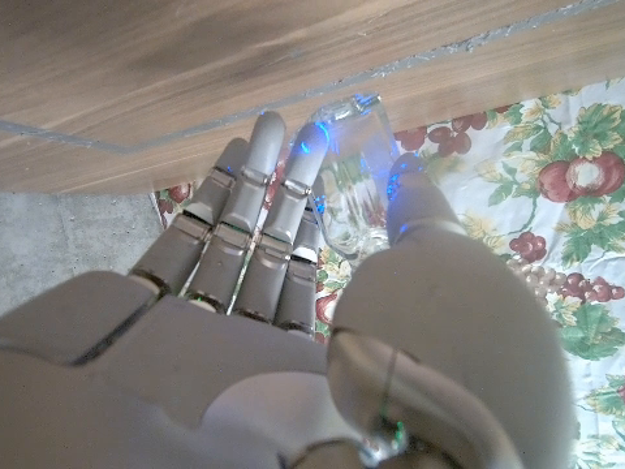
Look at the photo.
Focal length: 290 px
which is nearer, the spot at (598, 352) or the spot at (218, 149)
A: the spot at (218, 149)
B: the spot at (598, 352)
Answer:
A
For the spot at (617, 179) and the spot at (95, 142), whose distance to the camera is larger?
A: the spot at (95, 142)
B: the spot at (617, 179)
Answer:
B
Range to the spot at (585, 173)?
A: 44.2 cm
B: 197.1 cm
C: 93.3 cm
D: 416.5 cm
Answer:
A
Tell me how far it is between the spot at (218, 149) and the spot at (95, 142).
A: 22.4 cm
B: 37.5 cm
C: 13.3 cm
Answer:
C
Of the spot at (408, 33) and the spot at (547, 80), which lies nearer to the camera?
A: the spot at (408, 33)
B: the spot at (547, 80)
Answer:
A
